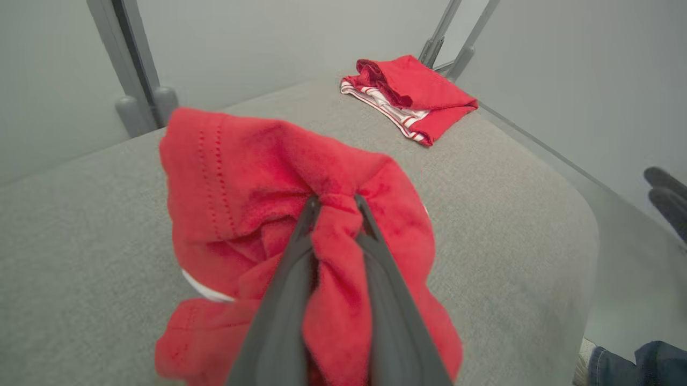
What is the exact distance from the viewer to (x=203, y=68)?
0.55 metres

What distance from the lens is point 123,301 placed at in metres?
0.18

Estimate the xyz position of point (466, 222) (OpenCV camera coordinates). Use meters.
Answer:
(0.143, 0.042, 0.303)

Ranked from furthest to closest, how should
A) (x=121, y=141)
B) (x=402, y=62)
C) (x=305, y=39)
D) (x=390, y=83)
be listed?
(x=305, y=39) > (x=121, y=141) > (x=402, y=62) > (x=390, y=83)

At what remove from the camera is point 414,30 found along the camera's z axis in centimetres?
95.7

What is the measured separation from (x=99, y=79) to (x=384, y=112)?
482mm

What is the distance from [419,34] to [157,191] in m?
1.06

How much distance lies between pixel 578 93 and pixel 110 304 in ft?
4.27

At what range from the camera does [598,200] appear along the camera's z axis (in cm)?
95.9

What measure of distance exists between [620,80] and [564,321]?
988 millimetres

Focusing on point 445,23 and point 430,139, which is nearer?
point 430,139

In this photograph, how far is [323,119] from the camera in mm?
365

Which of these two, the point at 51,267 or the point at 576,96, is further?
the point at 576,96

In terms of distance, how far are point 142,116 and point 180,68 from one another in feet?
0.40

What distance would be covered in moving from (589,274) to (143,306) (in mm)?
460

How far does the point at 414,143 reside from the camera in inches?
14.56

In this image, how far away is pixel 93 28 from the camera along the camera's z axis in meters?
0.38

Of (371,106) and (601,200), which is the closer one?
(371,106)

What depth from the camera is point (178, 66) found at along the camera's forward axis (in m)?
0.51

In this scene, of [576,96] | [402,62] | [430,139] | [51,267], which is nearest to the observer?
[51,267]

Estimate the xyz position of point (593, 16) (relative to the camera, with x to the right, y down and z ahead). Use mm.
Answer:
(791, -538, 779)

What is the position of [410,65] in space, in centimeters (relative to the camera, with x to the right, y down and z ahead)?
(12.3, -21.8, 47.1)

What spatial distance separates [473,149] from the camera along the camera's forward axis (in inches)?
15.73
